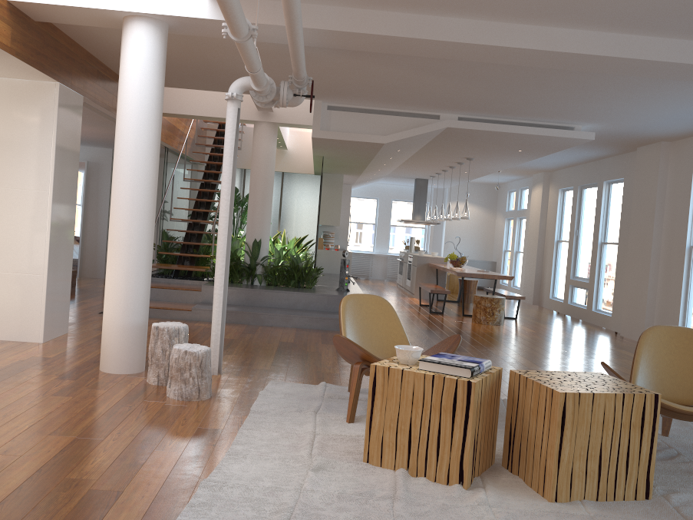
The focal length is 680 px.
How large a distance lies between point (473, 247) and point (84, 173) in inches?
385

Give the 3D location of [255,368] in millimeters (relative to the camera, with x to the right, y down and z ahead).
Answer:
(-752, 891, 5618)

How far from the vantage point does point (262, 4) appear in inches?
193

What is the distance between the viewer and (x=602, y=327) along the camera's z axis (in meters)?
10.7

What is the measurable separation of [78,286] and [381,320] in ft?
24.0

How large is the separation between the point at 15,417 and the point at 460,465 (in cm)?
246

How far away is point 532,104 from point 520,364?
2.78 metres

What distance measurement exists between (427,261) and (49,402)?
9.78 metres

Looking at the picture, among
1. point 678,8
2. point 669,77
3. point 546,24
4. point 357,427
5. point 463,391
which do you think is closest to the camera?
point 463,391

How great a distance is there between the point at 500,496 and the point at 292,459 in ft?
3.37

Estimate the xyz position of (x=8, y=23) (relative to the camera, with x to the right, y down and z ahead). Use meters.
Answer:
(-2.42, -1.70, 4.89)

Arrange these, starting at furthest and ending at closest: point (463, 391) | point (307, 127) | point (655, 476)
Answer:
point (307, 127)
point (655, 476)
point (463, 391)

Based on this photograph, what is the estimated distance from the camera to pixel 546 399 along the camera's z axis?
322cm

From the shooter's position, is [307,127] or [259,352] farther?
[307,127]

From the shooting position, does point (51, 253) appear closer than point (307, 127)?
Yes

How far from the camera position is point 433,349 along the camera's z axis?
472 centimetres

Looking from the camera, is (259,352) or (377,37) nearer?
(377,37)

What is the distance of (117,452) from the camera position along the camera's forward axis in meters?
3.39

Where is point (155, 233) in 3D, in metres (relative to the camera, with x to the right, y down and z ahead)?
(-3.75, -0.51, 13.40)

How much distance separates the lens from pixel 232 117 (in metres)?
5.17

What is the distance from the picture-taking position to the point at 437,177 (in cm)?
1488

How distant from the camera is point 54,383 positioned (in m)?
4.62

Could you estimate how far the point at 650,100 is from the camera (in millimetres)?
6682
